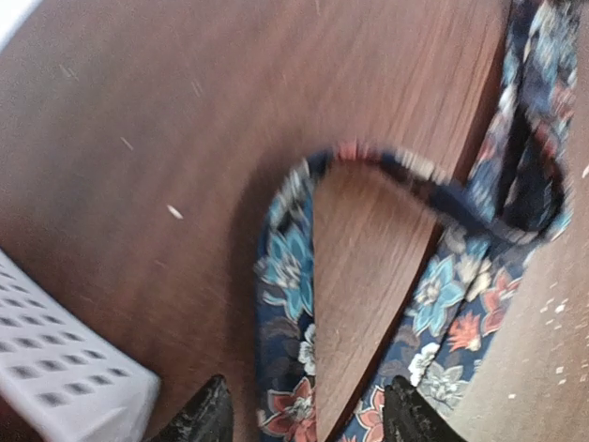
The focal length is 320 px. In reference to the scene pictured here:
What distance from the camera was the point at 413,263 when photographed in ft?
0.488

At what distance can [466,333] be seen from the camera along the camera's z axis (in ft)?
0.456

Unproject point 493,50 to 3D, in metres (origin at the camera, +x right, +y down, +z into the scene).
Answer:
(0.146, -0.128, 0.178)

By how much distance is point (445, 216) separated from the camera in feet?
0.478

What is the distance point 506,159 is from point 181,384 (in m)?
0.217

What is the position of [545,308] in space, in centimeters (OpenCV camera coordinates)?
(15.0, 5.1, 14.2)

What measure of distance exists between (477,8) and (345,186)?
200 mm

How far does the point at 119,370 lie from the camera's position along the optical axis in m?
0.118

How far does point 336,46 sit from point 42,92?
0.216 m

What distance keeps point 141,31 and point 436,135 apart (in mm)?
210

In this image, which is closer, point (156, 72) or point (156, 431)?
point (156, 431)

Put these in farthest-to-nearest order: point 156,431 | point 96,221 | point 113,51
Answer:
1. point 113,51
2. point 96,221
3. point 156,431

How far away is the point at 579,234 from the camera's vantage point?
0.151 m

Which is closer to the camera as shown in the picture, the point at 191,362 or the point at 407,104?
the point at 191,362

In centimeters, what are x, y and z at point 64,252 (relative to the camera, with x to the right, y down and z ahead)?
(-13.4, 1.8, 15.0)

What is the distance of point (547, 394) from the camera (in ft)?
0.431

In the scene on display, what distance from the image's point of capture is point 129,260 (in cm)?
14.9

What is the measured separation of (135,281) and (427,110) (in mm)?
187

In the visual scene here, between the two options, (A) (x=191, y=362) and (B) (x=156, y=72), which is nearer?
(A) (x=191, y=362)

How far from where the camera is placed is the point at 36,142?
16.5cm

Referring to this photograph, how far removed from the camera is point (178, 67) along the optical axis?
17.2cm

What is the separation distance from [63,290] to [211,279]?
94mm

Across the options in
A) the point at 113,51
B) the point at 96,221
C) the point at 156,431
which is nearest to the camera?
the point at 156,431
